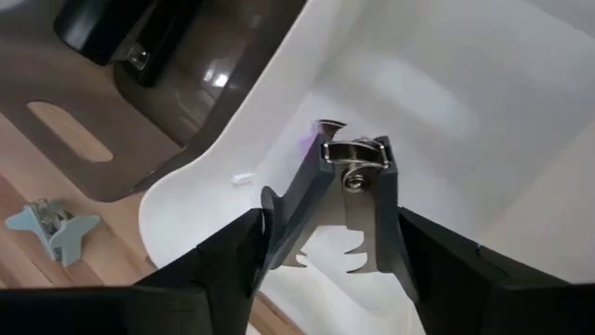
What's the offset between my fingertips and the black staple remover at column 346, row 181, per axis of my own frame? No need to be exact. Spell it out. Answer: Zero inches to the right, one inch up and one inch back.
